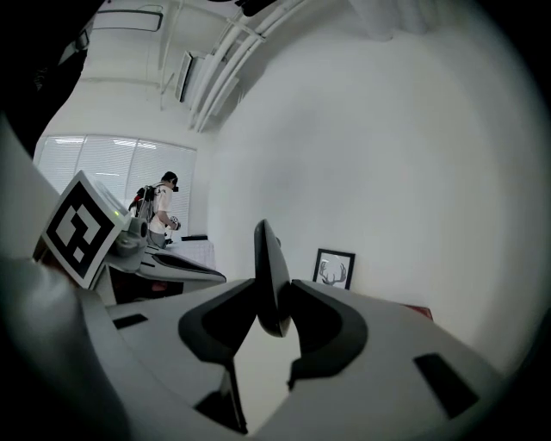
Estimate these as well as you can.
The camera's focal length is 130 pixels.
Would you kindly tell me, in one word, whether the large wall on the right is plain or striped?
Plain
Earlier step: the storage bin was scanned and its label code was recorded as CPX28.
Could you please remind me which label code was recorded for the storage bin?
CPX28
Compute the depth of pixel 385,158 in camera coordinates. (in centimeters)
33.2
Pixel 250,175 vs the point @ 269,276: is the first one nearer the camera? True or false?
false
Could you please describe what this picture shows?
A wide-angle view over a grey and black gripper shows a white-walled room with a framed antler picture, window blinds, overhead pipes and a person wearing a backpack and headset.
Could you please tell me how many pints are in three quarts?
Six pints
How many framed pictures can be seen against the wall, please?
One framed picture
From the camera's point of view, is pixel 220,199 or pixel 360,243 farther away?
pixel 220,199
